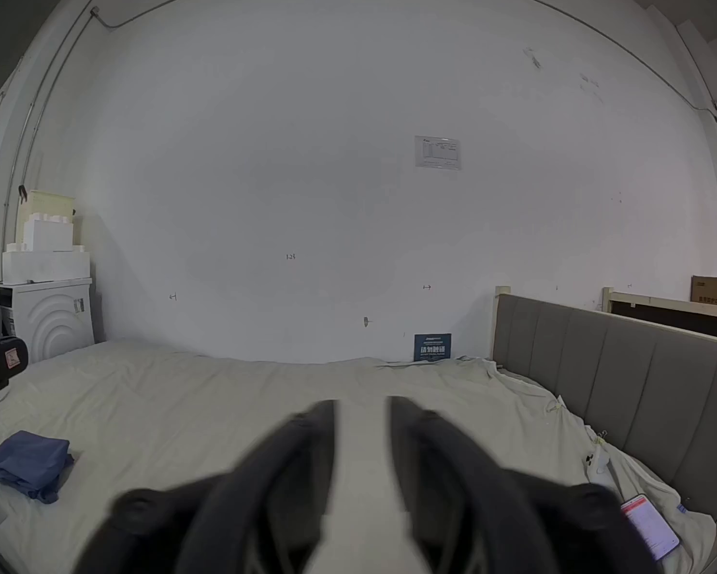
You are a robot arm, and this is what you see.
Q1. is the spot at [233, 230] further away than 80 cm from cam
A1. Yes.

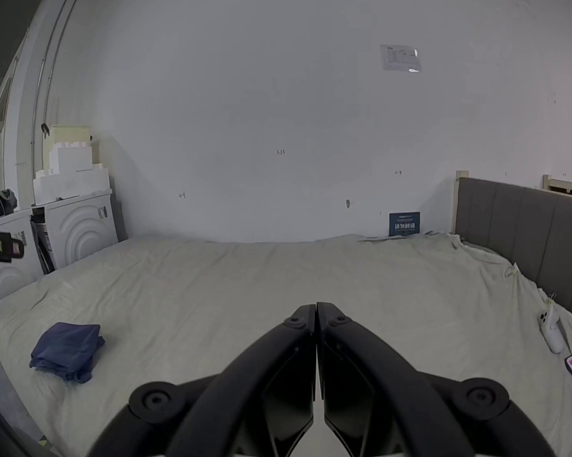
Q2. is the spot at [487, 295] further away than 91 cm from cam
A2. No.

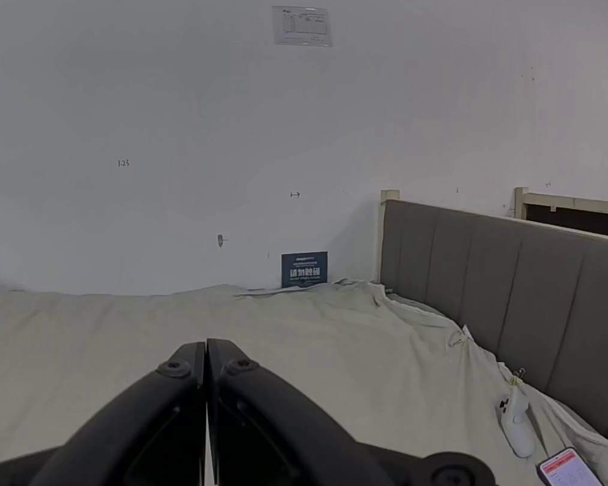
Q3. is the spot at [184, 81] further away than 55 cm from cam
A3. Yes.

